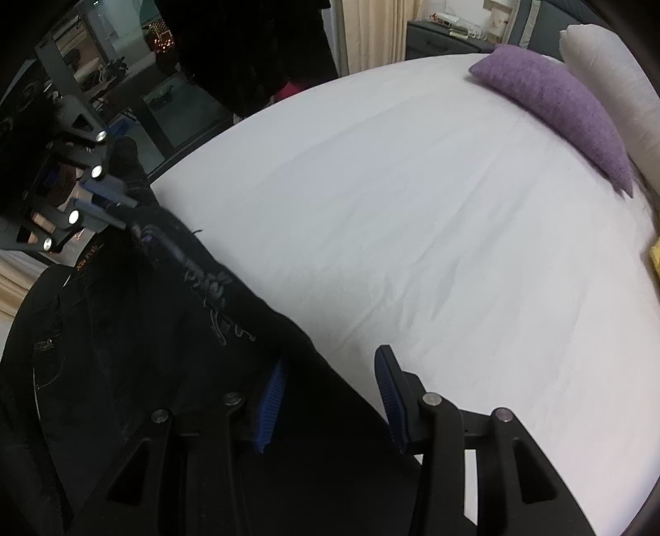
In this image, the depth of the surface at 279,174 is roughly 224 mm.
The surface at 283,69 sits 584 mm from the camera.
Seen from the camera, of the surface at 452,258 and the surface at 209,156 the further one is the surface at 209,156.
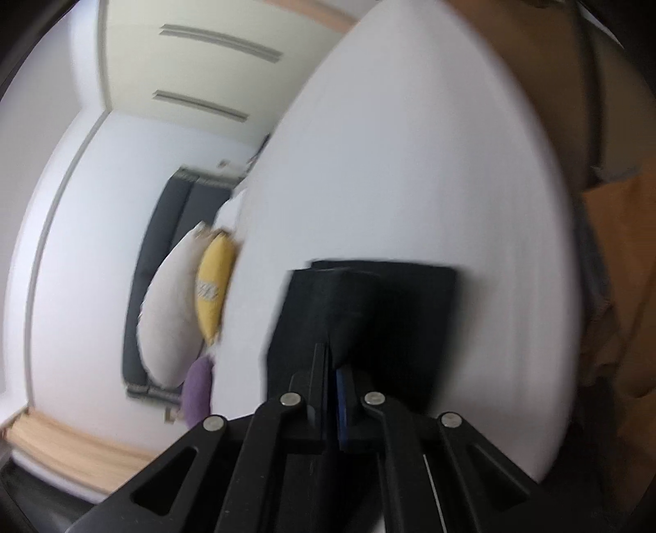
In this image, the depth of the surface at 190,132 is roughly 1861 mm.
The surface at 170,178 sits 1757 mm from the camera.
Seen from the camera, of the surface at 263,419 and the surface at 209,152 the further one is the surface at 209,152.
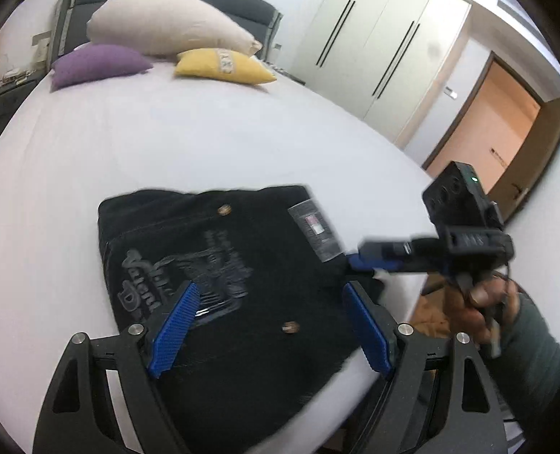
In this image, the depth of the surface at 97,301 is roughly 144 mm.
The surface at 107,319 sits 140 mm from the camera.
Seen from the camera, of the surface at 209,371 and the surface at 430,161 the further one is the surface at 430,161.
